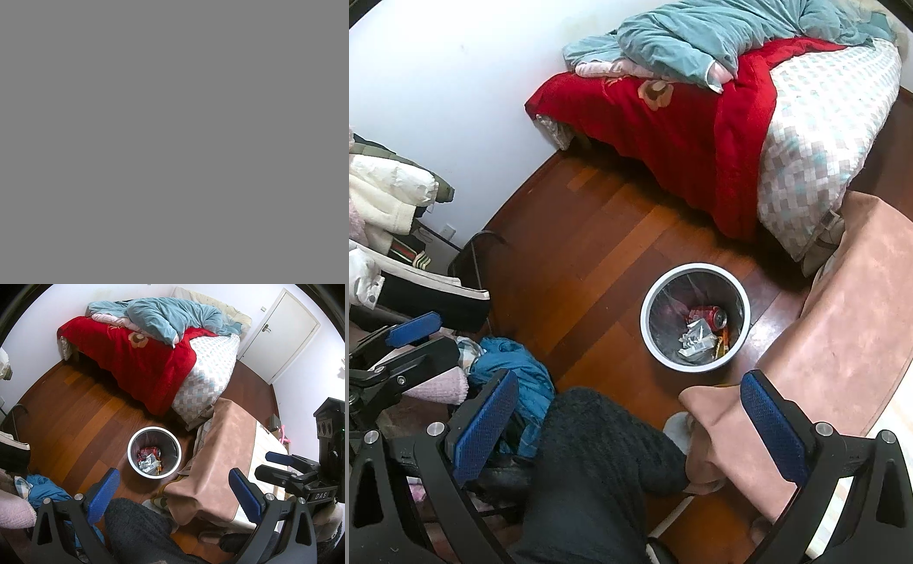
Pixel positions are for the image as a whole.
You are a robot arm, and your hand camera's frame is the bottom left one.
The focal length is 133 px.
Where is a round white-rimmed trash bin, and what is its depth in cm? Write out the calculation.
Position in the image: (175, 443)
Opposite edges: (129, 441), (179, 464)
Apparent size = √((179 - 129)² + (464 - 441)²) = 55 px
Real size ≈ 25.1 cm
Distance from the camera = focal length × real size / apparent size = 133 × 25.1 / 55 = 60.7 cm
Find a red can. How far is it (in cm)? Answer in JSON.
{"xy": [151, 450], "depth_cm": 72.9}
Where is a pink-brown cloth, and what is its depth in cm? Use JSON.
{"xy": [224, 456], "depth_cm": 48.8}
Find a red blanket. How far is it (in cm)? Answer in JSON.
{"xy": [138, 355], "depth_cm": 65.9}
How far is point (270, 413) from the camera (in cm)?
167.6
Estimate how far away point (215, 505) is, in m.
0.39
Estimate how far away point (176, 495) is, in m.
0.44
